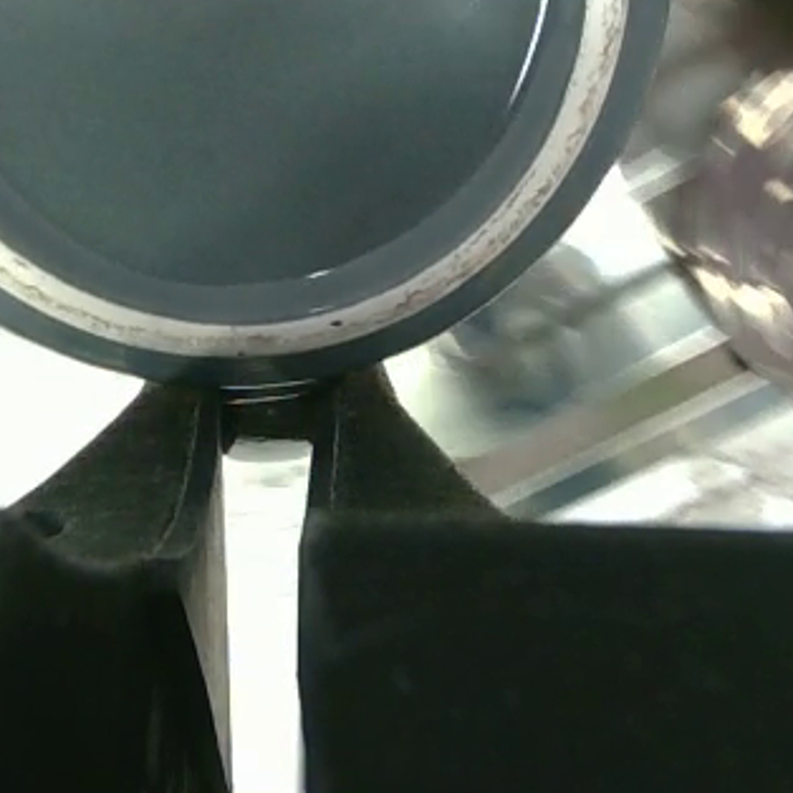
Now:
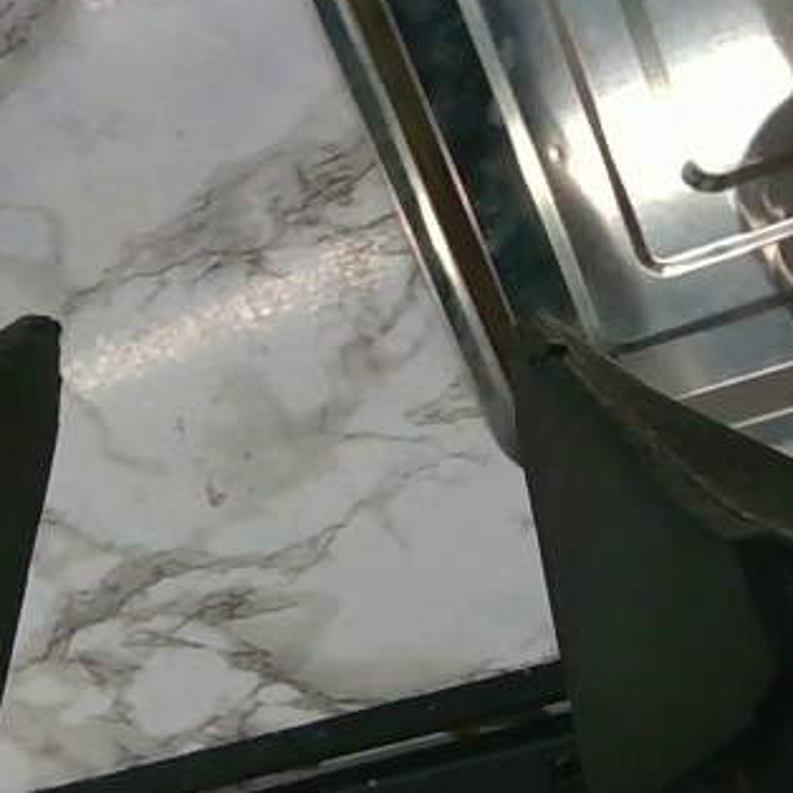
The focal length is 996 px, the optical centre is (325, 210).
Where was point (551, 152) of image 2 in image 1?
hidden
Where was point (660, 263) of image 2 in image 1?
hidden
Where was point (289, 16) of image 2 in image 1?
out of view
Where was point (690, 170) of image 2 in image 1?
hidden
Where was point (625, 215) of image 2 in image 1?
hidden
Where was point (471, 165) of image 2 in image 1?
hidden
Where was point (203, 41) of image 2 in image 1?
out of view
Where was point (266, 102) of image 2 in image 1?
out of view
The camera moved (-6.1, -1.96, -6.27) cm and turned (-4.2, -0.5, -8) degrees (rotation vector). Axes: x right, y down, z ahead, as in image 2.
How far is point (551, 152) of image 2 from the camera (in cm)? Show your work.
Same point in image 1: hidden, so can't triangulate
Depth: about 30.9 cm
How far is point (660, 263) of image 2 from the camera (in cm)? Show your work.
Same point in image 1: hidden, so can't triangulate
Depth: about 31.6 cm
